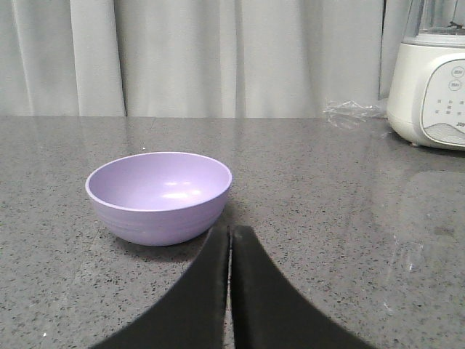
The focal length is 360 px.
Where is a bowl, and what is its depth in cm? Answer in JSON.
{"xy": [158, 195], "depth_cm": 39.0}
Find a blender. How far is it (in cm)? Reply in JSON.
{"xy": [432, 81], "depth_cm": 55.0}
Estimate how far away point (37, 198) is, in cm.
42.2
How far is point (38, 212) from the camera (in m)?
0.393
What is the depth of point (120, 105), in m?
0.771
